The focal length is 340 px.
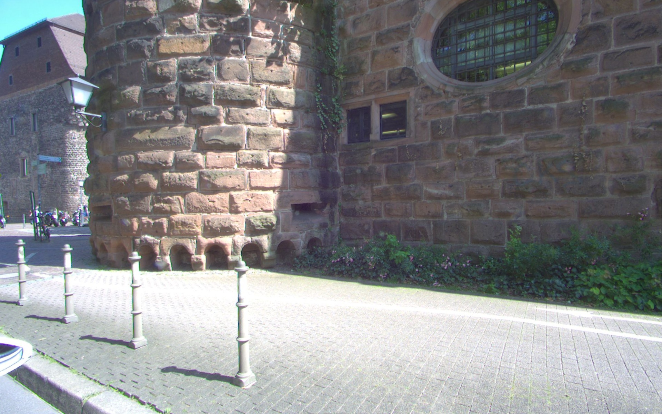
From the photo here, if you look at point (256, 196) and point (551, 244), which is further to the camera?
point (256, 196)

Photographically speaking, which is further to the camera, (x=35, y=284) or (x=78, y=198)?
(x=78, y=198)

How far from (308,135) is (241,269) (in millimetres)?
3109

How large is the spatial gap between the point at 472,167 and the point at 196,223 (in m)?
5.53

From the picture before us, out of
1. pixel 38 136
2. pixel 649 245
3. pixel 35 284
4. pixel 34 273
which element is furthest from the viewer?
pixel 38 136

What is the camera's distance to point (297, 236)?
733 cm

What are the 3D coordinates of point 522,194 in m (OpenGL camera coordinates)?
(3.48, 0.33, -6.17)

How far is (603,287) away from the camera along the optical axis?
470 cm

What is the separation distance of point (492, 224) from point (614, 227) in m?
1.80

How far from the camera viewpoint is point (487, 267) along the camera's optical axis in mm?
6394

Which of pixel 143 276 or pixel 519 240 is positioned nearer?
pixel 519 240

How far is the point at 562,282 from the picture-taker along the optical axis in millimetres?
4785

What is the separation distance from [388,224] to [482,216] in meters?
1.92

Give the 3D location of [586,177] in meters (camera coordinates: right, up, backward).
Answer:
(4.27, 0.58, -5.67)

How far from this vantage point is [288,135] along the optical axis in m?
7.24

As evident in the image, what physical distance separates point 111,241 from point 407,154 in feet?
21.6

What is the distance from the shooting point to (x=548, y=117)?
19.4 ft

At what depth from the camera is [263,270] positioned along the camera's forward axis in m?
7.06

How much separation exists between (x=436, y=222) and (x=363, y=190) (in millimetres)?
1796

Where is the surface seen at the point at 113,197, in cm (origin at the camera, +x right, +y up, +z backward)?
(-465, 32, -723)

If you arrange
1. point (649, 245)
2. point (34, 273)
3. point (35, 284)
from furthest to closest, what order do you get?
1. point (34, 273)
2. point (35, 284)
3. point (649, 245)

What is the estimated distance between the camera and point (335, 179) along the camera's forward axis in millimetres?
7958

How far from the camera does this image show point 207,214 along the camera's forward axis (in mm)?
6773
